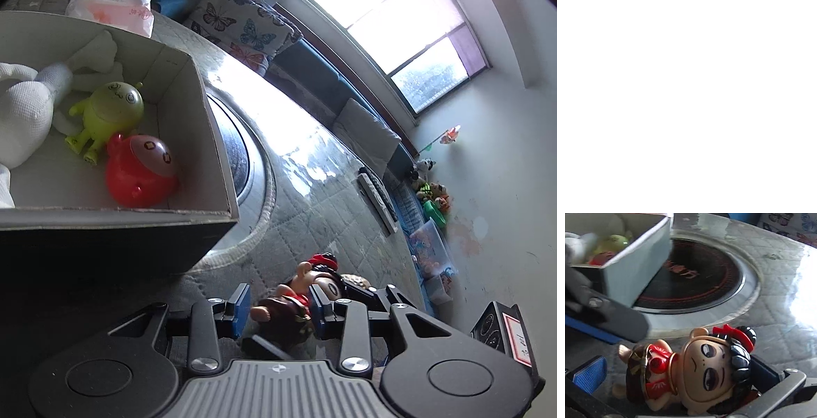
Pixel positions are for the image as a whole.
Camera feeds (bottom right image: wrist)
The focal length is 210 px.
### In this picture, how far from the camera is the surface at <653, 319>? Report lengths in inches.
I'd estimate 9.0 inches.

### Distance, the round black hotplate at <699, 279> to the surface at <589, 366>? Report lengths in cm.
About 22.2 centimeters apart.

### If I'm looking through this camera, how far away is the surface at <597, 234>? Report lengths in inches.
The camera is 13.1 inches from the surface at <597, 234>.

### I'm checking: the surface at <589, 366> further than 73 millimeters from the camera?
yes

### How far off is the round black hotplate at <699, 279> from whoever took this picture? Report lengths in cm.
Roughly 29.8 centimeters from the viewpoint.

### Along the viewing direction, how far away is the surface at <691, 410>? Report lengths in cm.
The camera is 11.0 centimeters from the surface at <691, 410>.

